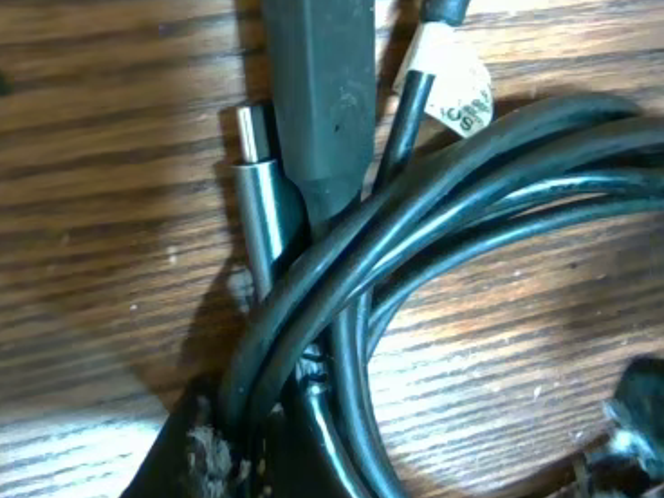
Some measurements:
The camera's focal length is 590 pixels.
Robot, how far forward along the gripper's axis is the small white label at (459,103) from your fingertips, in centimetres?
About 1.1 centimetres.
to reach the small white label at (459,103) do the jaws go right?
yep
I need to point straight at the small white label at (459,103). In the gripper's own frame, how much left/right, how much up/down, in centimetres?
Right: 3.1 centimetres and up: 4.8 centimetres.
